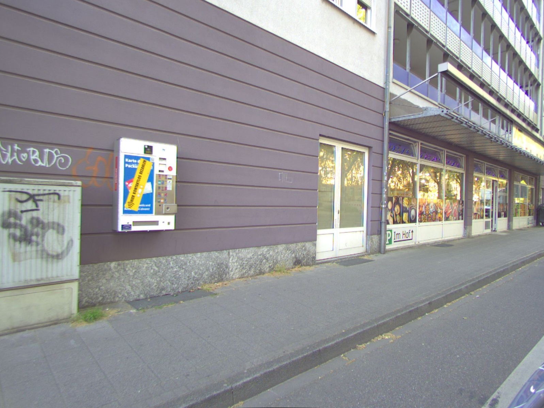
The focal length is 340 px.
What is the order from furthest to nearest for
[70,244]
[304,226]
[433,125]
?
1. [433,125]
2. [304,226]
3. [70,244]

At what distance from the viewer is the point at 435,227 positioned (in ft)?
34.7

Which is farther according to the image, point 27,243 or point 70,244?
point 70,244

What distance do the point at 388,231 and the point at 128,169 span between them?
6.45 meters

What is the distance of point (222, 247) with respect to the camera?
510 centimetres

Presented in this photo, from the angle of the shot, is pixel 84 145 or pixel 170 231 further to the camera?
pixel 170 231

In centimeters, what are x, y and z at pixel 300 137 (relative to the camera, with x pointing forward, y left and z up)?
(614, -53, 116)

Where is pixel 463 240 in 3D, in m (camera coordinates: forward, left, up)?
(11.24, -6.44, -1.17)

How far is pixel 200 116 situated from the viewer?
4.74 meters

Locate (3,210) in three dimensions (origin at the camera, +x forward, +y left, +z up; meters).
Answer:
(3.08, 2.40, -0.05)

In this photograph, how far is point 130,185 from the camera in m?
3.88

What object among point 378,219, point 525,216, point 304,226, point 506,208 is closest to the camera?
point 304,226

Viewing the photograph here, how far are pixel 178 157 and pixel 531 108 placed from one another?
2255 centimetres

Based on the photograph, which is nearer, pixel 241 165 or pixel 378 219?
pixel 241 165

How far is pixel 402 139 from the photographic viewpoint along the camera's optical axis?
376 inches

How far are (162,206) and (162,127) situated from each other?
103 cm

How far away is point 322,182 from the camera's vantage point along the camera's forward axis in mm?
6870

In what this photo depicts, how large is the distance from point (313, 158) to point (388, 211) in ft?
10.0

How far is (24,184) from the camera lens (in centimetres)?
318

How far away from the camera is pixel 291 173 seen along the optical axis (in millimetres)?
6008

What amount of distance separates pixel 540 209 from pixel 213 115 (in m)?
24.1

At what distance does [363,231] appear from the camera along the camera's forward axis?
7.83 m

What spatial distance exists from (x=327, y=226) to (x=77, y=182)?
4.74 m
